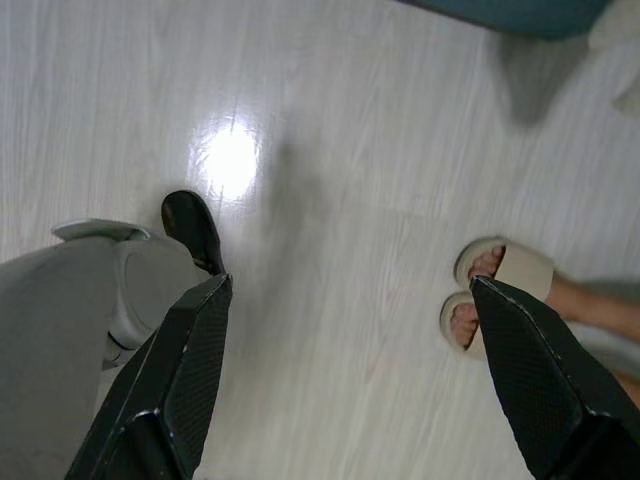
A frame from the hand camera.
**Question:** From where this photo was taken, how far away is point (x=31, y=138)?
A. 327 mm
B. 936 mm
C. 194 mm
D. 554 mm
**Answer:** D. 554 mm

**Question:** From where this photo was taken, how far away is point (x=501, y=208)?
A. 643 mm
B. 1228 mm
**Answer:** A. 643 mm

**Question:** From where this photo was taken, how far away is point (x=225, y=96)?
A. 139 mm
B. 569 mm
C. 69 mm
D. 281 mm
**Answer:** B. 569 mm

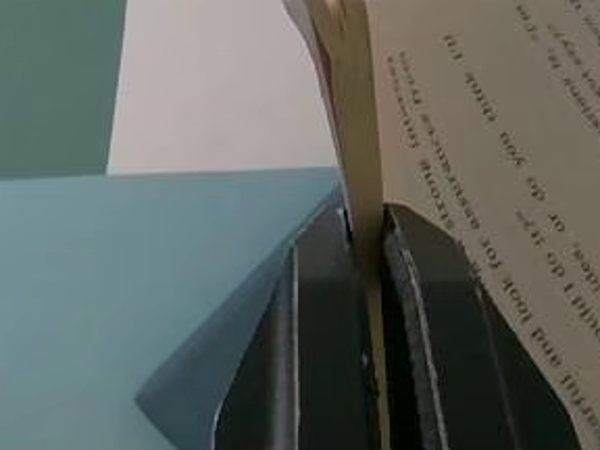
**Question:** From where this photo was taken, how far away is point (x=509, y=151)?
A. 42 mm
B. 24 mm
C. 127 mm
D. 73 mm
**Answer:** C. 127 mm

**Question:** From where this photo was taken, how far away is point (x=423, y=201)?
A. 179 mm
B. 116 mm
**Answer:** B. 116 mm

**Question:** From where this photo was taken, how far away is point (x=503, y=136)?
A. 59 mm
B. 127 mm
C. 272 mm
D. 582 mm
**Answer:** B. 127 mm

